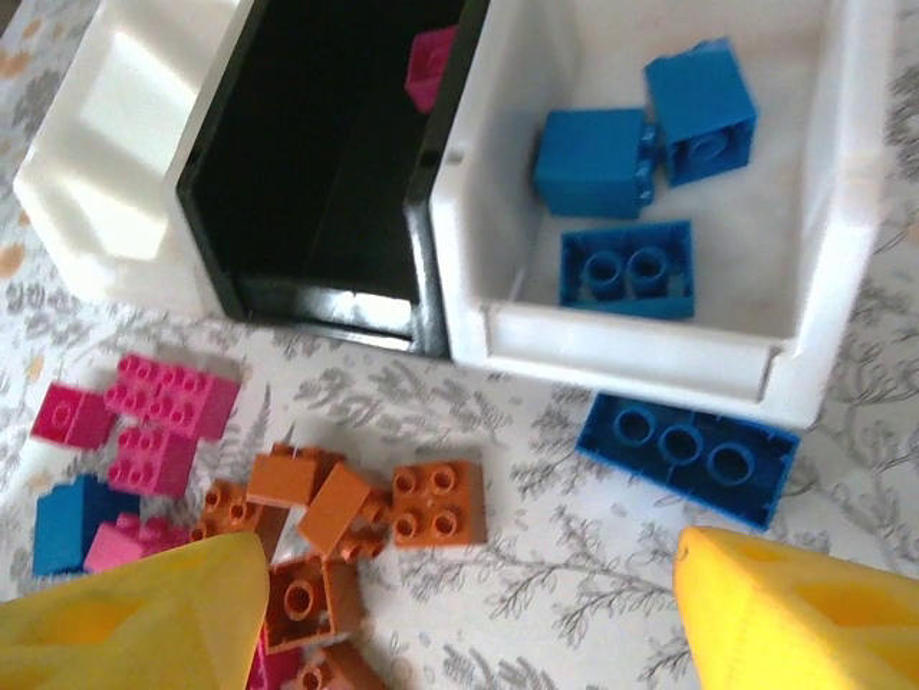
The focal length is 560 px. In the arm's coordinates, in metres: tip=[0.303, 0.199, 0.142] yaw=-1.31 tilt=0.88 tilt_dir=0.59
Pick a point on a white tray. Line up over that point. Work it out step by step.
White tray: at (122, 137)
Spot straight below the gripper: (597, 560)
Offset right in the image ~ -0.239 m
Offset up in the image ~ 0.233 m
Image right, in the arm's axes = (cos(yaw), sin(yaw)) = (cos(-1.31), sin(-1.31)) = (0.258, -0.966)
Image up, in the arm's axes = (-sin(yaw), cos(yaw)) = (0.966, 0.258)
Move = offset right * image right + offset up * image up = -0.239 * (0.258, -0.966) + 0.233 * (0.966, 0.258) = (0.163, 0.291) m
Goal = tip + move = (0.303, 0.199) + (0.163, 0.291) = (0.466, 0.490) m
Distance to move = sqrt(0.163**2 + 0.291**2) = 0.334 m
Lined up before moving (within 0.02 m)? 0.334 >= 0.02, so no
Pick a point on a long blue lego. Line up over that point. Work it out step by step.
Long blue lego: at (689, 446)
Spot straight below the gripper: (597, 560)
Offset right in the image ~ 0.037 m
Offset up in the image ~ 0.035 m
Image right, in the arm's axes = (cos(yaw), sin(yaw)) = (cos(-1.31), sin(-1.31)) = (0.258, -0.966)
Image up, in the arm's axes = (-sin(yaw), cos(yaw)) = (0.966, 0.258)
Move = offset right * image right + offset up * image up = 0.037 * (0.258, -0.966) + 0.035 * (0.966, 0.258) = (0.043, -0.027) m
Goal = tip + move = (0.303, 0.199) + (0.043, -0.027) = (0.346, 0.172) m
Distance to move = sqrt(0.043**2 + (-0.027)**2) = 0.051 m
Lined up before moving (within 0.02 m)? 0.051 >= 0.02, so no
